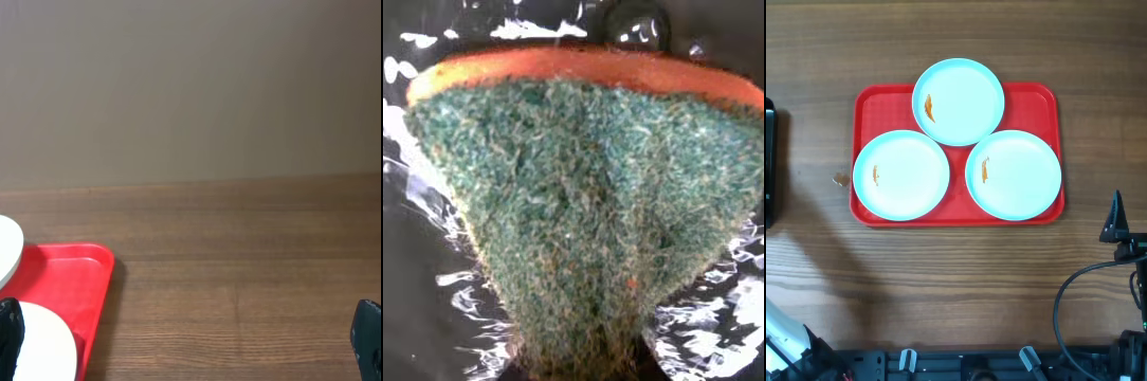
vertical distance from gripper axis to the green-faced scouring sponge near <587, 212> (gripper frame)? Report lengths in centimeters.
3.9 cm up
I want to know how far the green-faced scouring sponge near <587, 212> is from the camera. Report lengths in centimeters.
approximately 6.7 cm
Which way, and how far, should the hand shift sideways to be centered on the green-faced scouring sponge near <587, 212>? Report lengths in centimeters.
0.1 cm right
